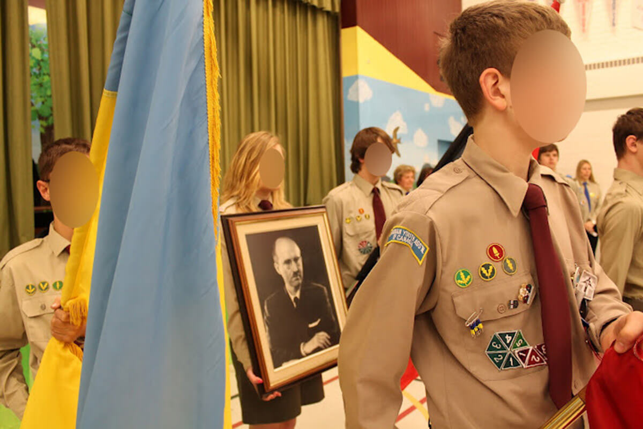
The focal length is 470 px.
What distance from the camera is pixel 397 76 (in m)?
6.59

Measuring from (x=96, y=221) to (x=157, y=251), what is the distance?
1.03 ft

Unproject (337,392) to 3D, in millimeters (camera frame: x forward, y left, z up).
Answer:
(3432, -115, -1299)

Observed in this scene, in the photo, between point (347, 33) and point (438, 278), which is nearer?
point (438, 278)

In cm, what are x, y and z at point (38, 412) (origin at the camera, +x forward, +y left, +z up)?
(107, 65, -45)

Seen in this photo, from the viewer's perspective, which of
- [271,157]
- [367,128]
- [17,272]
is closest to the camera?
[17,272]

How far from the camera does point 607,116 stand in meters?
7.33

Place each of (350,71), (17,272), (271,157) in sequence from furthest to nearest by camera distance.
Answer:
(350,71), (271,157), (17,272)

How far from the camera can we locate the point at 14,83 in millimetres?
3145

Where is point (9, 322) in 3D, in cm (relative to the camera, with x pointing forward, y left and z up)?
(158, 105, -36)

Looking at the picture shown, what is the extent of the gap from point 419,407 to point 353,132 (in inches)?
139

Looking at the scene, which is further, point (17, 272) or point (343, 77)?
point (343, 77)

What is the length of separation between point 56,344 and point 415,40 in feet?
22.3

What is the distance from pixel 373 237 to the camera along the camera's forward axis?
299 centimetres

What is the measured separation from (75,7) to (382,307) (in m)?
3.67

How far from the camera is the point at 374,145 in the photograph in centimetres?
298

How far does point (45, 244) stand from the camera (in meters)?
1.69

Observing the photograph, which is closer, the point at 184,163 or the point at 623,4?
the point at 184,163

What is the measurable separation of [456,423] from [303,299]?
3.13 ft

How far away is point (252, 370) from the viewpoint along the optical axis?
5.49 feet

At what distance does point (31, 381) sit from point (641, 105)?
8393 millimetres

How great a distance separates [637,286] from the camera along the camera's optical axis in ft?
7.42

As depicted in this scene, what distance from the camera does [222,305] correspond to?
0.99 meters
